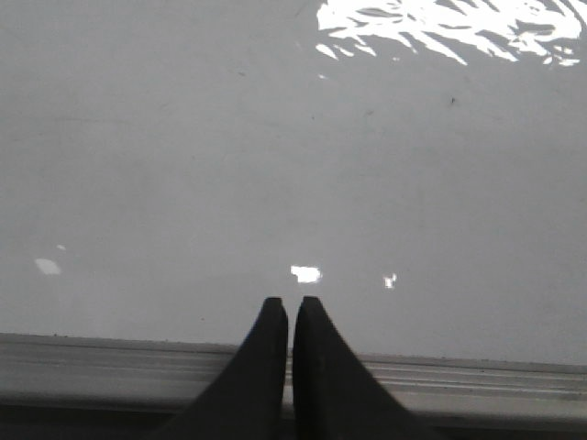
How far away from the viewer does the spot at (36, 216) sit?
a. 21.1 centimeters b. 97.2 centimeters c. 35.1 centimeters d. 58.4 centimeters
a. 21.1 centimeters
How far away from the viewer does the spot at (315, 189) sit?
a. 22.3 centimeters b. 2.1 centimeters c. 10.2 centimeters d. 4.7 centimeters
a. 22.3 centimeters
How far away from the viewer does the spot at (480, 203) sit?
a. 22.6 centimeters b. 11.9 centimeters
a. 22.6 centimeters
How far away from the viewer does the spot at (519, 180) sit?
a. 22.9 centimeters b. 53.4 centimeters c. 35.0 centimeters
a. 22.9 centimeters
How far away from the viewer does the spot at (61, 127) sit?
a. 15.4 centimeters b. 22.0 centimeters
b. 22.0 centimeters
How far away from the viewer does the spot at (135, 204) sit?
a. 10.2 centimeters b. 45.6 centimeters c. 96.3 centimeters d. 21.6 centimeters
d. 21.6 centimeters
